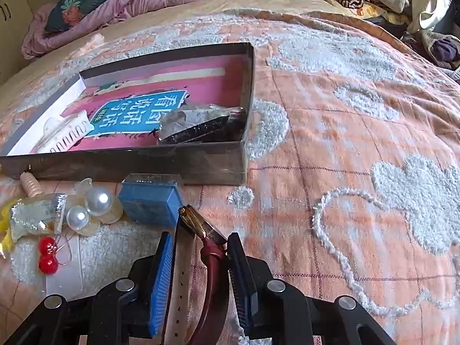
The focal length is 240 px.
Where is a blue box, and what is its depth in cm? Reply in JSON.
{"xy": [148, 203], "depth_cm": 15.4}
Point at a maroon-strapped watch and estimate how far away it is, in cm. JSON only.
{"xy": [217, 300], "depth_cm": 9.9}
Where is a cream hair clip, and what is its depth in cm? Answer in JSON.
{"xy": [65, 137], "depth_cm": 23.7}
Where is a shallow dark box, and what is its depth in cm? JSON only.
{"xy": [123, 162], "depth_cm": 17.7}
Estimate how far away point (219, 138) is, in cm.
18.3
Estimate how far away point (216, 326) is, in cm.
9.2
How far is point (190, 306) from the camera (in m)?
0.125
